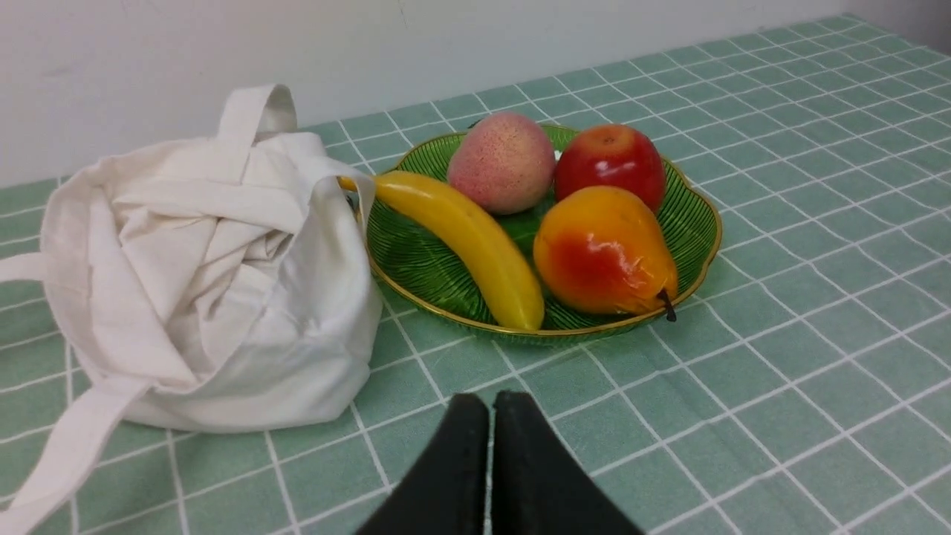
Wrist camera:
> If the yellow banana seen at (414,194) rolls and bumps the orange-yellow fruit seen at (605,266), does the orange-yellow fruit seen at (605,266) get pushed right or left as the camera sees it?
right
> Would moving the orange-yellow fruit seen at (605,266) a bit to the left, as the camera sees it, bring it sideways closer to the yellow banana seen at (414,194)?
yes
